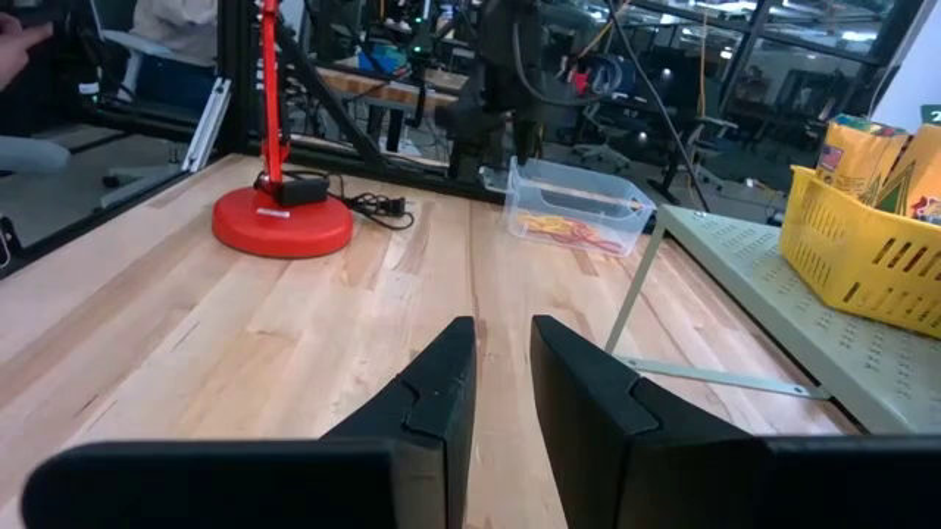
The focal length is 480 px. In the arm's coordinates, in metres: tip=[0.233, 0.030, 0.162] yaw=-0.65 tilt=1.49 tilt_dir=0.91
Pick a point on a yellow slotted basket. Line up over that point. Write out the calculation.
Yellow slotted basket: at (863, 252)
Going straight down, the gripper lands: below the image
Offset right in the image: about 0.195 m
Offset up in the image: about 0.132 m
Image right, in the arm's axes = (cos(yaw), sin(yaw)) = (cos(-0.65), sin(-0.65)) = (0.796, -0.605)
Image up, in the arm's axes = (-sin(yaw), cos(yaw)) = (0.605, 0.796)
Move = offset right * image right + offset up * image up = 0.195 * (0.796, -0.605) + 0.132 * (0.605, 0.796) = (0.235, -0.013) m
Target = tip + move = (0.233, 0.030) + (0.235, -0.013) = (0.468, 0.017) m
Distance to move = sqrt(0.235^2 + (-0.013)^2) = 0.235 m
Lined up to begin with (within 0.02 m)? 0.235 >= 0.02, so no
